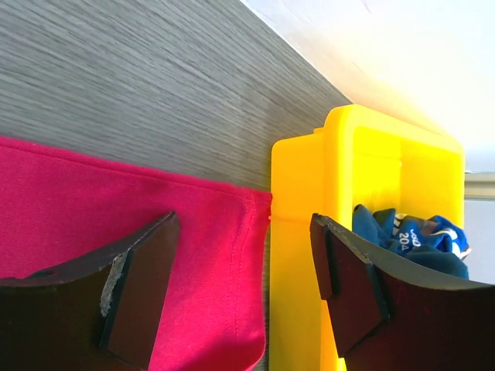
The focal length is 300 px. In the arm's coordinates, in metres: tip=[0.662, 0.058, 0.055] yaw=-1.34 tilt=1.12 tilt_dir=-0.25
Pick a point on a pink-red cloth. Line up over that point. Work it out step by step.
Pink-red cloth: pixel (67, 202)
Going straight down, the gripper lands at: (213, 219)
Gap right in the image: about -0.072 m
Gap up in the image: about 0.009 m
Image right, in the arm's axes = (cos(yaw), sin(yaw)) = (cos(-1.34), sin(-1.34)) = (0.229, -0.973)
Image up, in the arm's axes = (-sin(yaw), cos(yaw)) = (0.973, 0.229)
Move = gap right * image right + gap up * image up = -0.072 * (0.229, -0.973) + 0.009 * (0.973, 0.229) = (-0.008, 0.072) m
Goal = tip + move = (0.662, 0.058) + (-0.008, 0.072) = (0.654, 0.130) m
Distance to move = sqrt((-0.008)^2 + 0.072^2) = 0.072 m
Lined up before the move (within 0.02 m)? 0.072 >= 0.02, so no
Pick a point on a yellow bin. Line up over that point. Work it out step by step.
Yellow bin: pixel (370, 158)
Going straight down, the gripper lands at: (213, 219)
Gap right in the image: about 0.164 m
Gap up in the image: about 0.049 m
Image right, in the arm's axes = (cos(yaw), sin(yaw)) = (cos(-1.34), sin(-1.34)) = (0.229, -0.973)
Image up, in the arm's axes = (-sin(yaw), cos(yaw)) = (0.973, 0.229)
Move = gap right * image right + gap up * image up = 0.164 * (0.229, -0.973) + 0.049 * (0.973, 0.229) = (0.085, -0.148) m
Goal = tip + move = (0.662, 0.058) + (0.085, -0.148) = (0.747, -0.090) m
Distance to move = sqrt(0.085^2 + (-0.148)^2) = 0.171 m
Lined up before the move (within 0.02 m)? 0.171 >= 0.02, so no
